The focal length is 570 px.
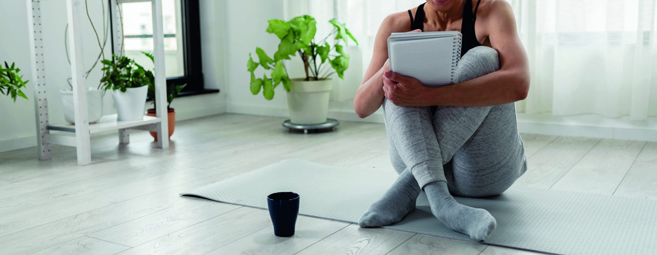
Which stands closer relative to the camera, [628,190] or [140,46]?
[628,190]

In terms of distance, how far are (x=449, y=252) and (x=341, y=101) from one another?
2218mm

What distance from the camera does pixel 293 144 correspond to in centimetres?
263

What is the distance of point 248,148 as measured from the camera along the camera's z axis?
8.34 feet

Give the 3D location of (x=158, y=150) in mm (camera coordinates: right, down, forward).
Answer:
(-741, 100, 2496)

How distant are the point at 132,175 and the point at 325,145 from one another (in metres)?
0.88

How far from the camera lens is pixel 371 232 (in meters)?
1.32

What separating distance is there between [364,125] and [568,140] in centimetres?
107

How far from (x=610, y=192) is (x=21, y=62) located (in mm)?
2405

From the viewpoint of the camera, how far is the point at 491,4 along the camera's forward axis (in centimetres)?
144

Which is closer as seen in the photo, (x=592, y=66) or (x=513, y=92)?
(x=513, y=92)

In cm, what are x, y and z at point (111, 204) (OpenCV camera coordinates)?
(-62, 22, 163)

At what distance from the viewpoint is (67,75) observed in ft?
9.11

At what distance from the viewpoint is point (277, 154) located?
7.81 feet

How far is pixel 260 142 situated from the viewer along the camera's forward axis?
106 inches

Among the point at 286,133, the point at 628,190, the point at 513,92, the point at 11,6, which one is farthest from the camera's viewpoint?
the point at 286,133

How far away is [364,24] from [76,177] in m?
1.72

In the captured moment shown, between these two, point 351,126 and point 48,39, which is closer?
point 48,39

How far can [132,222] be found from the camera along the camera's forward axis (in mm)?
1450

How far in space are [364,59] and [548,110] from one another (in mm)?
994

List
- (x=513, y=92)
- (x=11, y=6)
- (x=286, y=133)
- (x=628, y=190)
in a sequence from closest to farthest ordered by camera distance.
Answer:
(x=513, y=92), (x=628, y=190), (x=11, y=6), (x=286, y=133)

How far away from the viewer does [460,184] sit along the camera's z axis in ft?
4.81

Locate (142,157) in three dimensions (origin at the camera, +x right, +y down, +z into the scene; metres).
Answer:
(-0.76, 0.12, 2.34)
